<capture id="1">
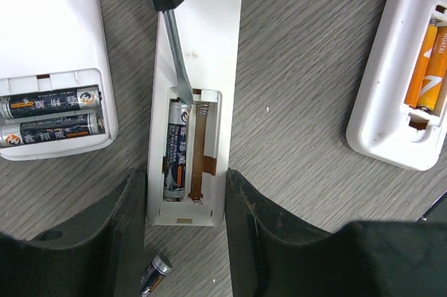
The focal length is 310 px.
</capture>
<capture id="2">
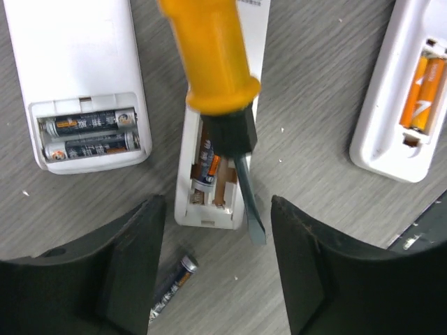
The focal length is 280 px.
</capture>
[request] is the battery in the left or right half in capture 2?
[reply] left
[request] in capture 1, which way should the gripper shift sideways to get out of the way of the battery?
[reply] right
